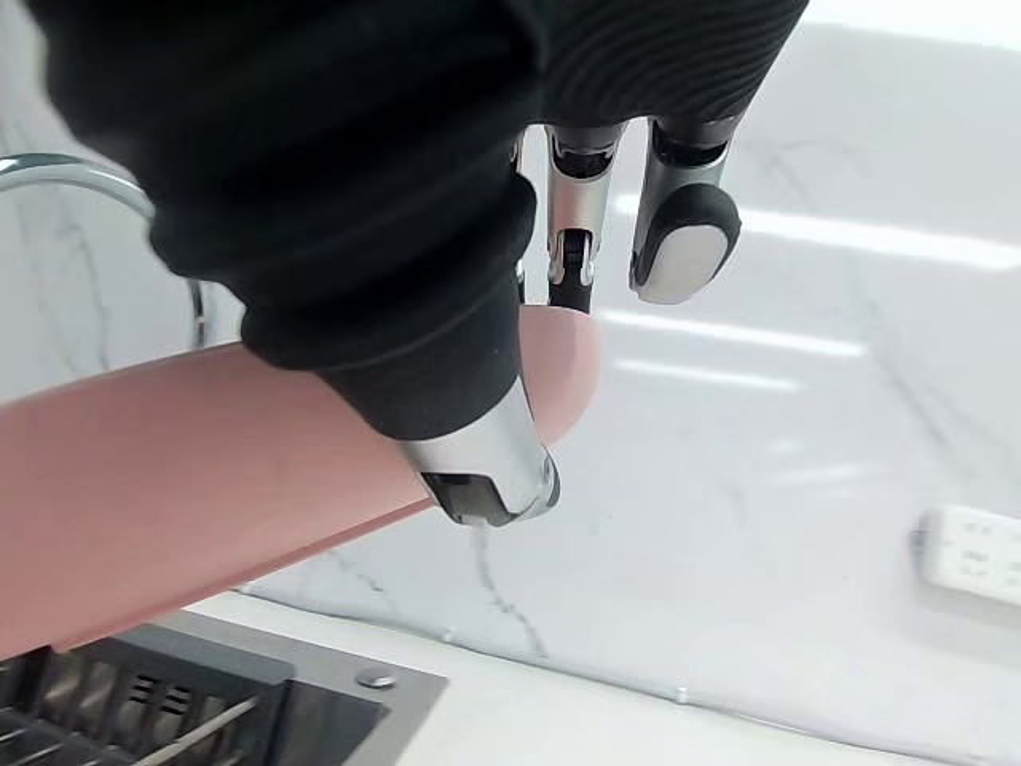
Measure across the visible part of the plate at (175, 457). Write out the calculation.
Actual size ≈ 4.6 cm
Endpoints: (144, 364), (219, 589)
Size in the image = √((219 - 144)² + (589 - 364)²) = 237 px
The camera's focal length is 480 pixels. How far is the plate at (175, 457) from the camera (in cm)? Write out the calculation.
Distance = focal length × actual size / size in the image = 480 × 4.6 / 237 = 9.3 cm
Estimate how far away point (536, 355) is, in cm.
11.5
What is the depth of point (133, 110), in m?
0.04
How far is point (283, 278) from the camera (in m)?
0.05
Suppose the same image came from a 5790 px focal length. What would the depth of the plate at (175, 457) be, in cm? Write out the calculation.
Distance = focal length × actual size / size in the image = 5790 × 4.6 / 237 = 112.4 cm
